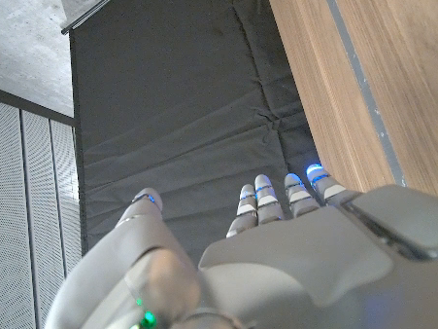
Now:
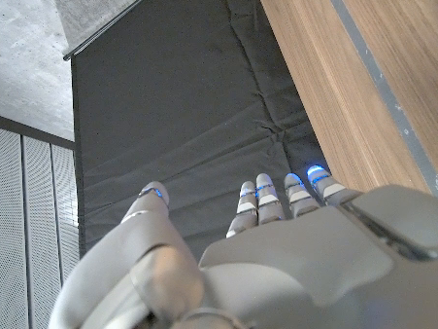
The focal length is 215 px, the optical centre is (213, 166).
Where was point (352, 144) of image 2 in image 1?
[339, 139]
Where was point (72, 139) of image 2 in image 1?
[71, 115]
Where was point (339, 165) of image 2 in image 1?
[328, 158]
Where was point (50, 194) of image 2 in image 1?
[50, 169]
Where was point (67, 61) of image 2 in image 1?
[65, 35]
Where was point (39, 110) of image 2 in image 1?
[37, 84]
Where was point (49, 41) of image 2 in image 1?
[46, 13]
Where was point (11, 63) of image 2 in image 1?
[7, 35]
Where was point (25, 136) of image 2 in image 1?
[24, 111]
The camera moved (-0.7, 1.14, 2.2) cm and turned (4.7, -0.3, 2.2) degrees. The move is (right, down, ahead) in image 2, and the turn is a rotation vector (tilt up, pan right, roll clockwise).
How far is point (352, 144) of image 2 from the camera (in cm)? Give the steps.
Match in image 1: (339, 139)
Lens distortion: small
Without the rotation = (339, 139) rotated by (-4.7, 0.3, -2.2) degrees = (339, 152)
Disparity in x = 339 − 352 = -13 px
Pixels from centre = 339 − 213 = 126 px
Depth = (focal length × move right − pixels from centre × move ahead) ÷ disparity = (215 × (-0.7) − 126 × 2.2) ÷ (-13) = (-150.5 − 277.2) ÷ (-13) = -427.7 ÷ (-13) = 32.9 cm
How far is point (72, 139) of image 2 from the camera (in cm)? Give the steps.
Match in image 1: (71, 115)
Lens distortion: small
Without the rotation = (71, 115) rotated by (-4.7, 0.3, -2.2) degrees = (73, 139)
Disparity in x = 73 − 72 = 1 px, too small to triangulate
Depth ≈ 180.9 cm
